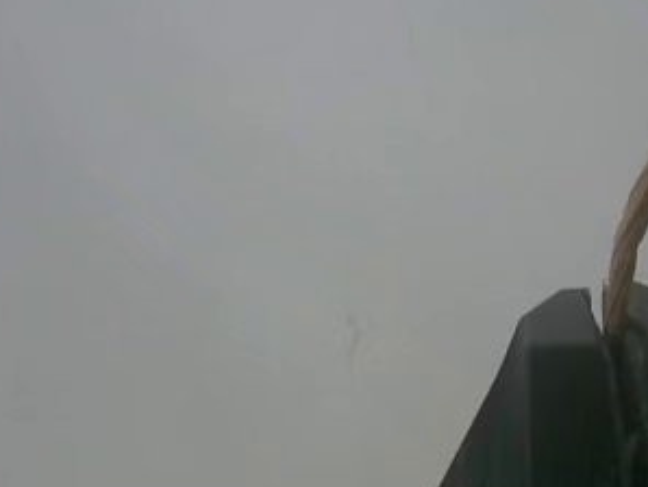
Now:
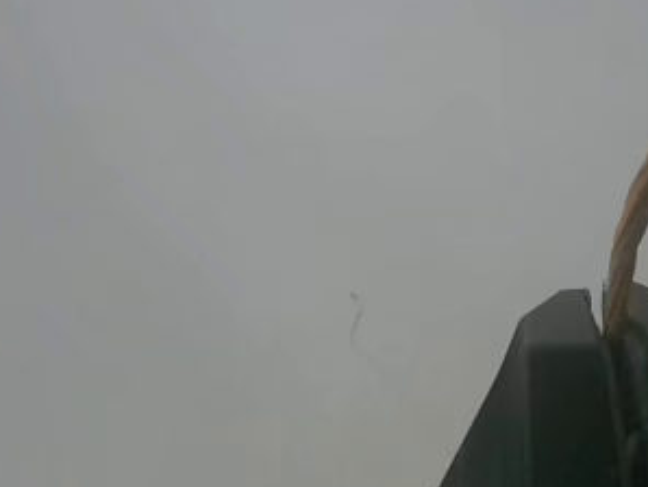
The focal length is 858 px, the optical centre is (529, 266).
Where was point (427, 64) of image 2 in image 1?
[413, 87]
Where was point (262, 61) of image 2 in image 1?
[249, 92]
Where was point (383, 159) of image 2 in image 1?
[374, 183]
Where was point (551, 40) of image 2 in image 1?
[534, 57]
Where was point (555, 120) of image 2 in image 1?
[542, 136]
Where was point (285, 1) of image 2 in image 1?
[270, 31]
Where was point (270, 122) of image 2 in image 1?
[260, 152]
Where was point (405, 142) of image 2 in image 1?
[394, 165]
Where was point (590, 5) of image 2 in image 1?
[571, 21]
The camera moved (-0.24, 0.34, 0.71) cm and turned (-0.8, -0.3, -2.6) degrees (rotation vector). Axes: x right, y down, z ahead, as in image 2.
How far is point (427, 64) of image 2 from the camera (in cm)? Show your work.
In image 1: (413, 87)
Lens distortion: small
Corrected for the turn = (413, 87) rotated by (0.8, 0.3, 2.6) degrees = (426, 70)
Parallax in y = 70 - 64 = 6 px, too small to triangulate
Depth by eye: about 81.9 cm
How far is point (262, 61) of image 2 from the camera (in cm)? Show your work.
In image 1: (249, 92)
Lens distortion: small
Corrected for the turn = (249, 92) rotated by (0.8, 0.3, 2.6) degrees = (262, 67)
Parallax in y = 67 - 61 = 6 px, too small to triangulate
Depth by eye: about 77.3 cm
